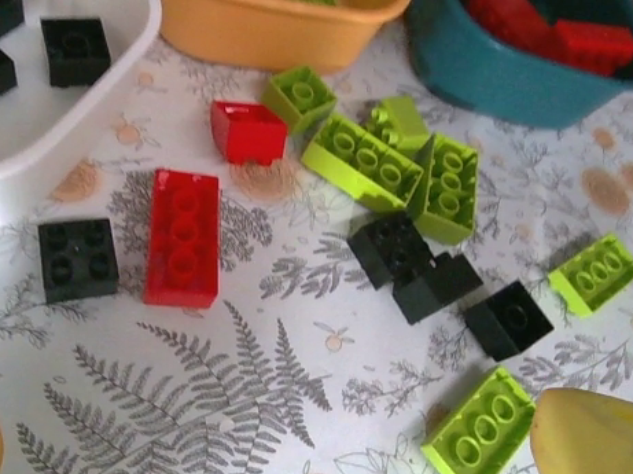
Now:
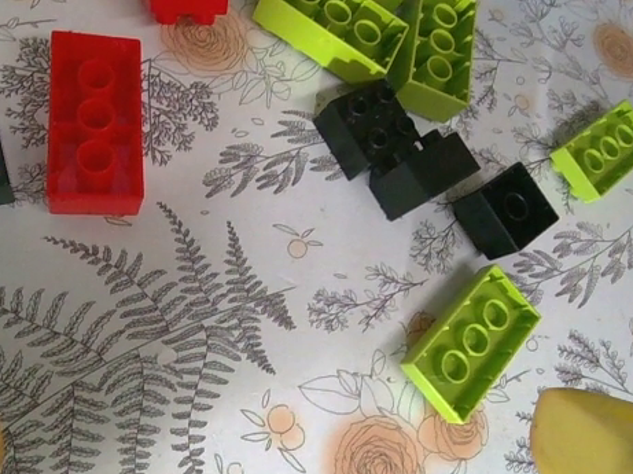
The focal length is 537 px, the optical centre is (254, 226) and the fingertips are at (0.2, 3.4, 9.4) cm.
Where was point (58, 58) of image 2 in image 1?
[158, 188]
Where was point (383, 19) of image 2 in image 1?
[403, 164]
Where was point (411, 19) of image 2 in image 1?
[425, 165]
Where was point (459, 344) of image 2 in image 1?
[471, 432]
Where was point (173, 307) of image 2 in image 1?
[233, 384]
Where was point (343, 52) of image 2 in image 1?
[371, 189]
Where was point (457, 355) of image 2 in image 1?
[470, 441]
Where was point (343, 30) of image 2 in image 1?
[372, 172]
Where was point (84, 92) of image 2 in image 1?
[176, 214]
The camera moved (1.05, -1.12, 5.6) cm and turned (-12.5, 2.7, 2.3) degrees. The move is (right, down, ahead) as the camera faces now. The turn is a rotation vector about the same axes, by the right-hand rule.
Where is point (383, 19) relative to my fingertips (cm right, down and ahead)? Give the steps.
In image 1: (403, 164)
Lens distortion: small, but the shift is too small to rely on once the turn is undone
Estimated depth: about 24.4 cm
Right of the camera = (x - centre x) * depth / focal length = (383 - 254) * 24.4 / 537 = 5.9 cm
Down from the camera = (y - centre y) * depth / focal length = (19 - 226) * 24.4 / 537 = -9.4 cm
Offset = (right, down, depth) - fingertips = (5.9, -9.4, 24.4) - (0.2, 3.4, 9.4) = (5.7, -12.8, 15.0) cm
Is that point where the fingertips would close? no
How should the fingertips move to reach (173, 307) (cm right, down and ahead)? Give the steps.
In image 1: (233, 384)
Lens distortion: small
With the camera's turn undone = (233, 384) rotated by (12.5, -2.7, -2.3) degrees = (213, 264)
Shift in y = 264 - 307 = -43 px
Pixels from centre = 264 - 226 = 38 px
Depth = (focal length * move down - pixels from centre * move ahead) / shift = (537 * (-1.12) - 38 * 5.6) / (-43) = (-601.44 - 212.8) / (-43) = -814.24 / (-43) = 18.9 cm
Right of the camera = (x - centre x) * depth / focal length = (173 - 254) * 18.9 / 537 = -2.9 cm
Down from the camera = (y - centre y) * depth / focal length = (307 - 226) * 18.9 / 537 = 2.9 cm
Offset = (right, down, depth) - fingertips = (-2.9, 2.9, 18.9) - (0.2, 3.4, 9.4) = (-3.1, -0.5, 9.5) cm
Is that point where the fingertips would close? no
